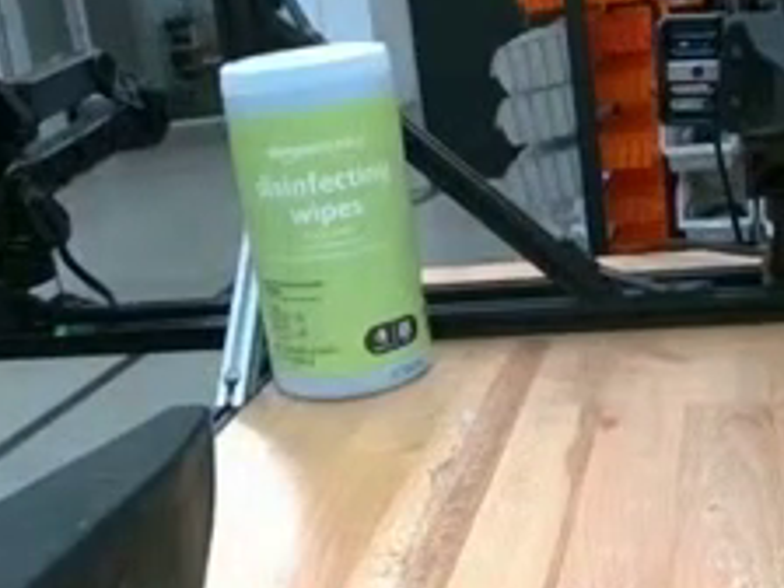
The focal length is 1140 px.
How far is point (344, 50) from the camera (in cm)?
68.6
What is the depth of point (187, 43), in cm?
570.3
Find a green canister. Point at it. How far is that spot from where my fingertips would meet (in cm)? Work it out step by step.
Where the fingertips would meet: pixel (542, 450), depth ~ 10.9 cm
Green canister: pixel (313, 124), depth ~ 66.3 cm
Forward = object depth - fingertip depth = 66.3 - 10.9 = 55.4 cm
Right of the fingertips ~ -8.0 cm
Down from the fingertips ~ -9.6 cm
Straight-line distance = sqrt(forward**2 + right**2 + down**2) = sqrt(55.4**2 + (-8.0)**2 + (-9.6)**2) = 56.8 cm
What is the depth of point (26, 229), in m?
0.85
